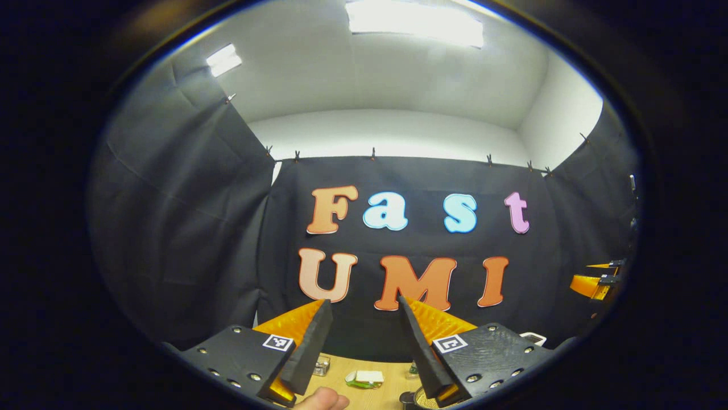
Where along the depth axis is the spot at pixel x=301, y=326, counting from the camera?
I'd say 9.2 cm.
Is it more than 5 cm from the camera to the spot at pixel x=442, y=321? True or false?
True.
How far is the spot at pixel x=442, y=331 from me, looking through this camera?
Estimated at 8.1 cm.
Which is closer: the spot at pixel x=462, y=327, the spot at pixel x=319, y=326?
Should be the spot at pixel x=462, y=327.
